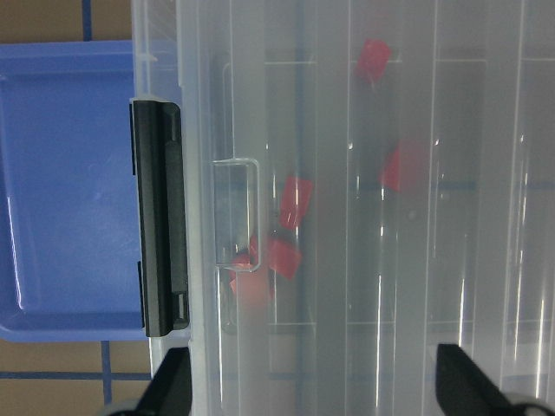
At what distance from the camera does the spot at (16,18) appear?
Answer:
44.9 centimeters.
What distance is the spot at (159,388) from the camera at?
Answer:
11.7 centimeters.
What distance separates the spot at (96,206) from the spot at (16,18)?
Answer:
22.8 centimeters.
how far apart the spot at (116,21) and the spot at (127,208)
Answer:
21.2 centimeters.
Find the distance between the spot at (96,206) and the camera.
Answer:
47.6 centimeters.
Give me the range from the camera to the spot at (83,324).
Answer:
48.5 centimeters.
